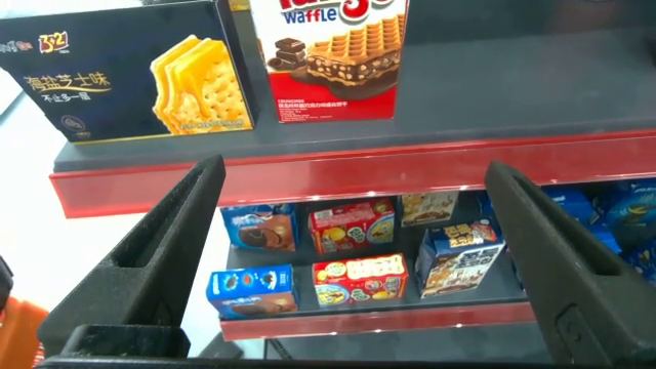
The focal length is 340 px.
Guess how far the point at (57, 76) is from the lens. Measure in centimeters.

22.7 centimeters.

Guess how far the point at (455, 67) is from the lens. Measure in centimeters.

30.4 centimeters.

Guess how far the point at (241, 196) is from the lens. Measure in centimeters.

26.7 centimeters.

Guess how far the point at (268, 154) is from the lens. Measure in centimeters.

25.6 centimeters.

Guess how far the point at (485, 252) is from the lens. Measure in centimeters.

46.1 centimeters.

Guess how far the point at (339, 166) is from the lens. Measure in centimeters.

25.6 centimeters.

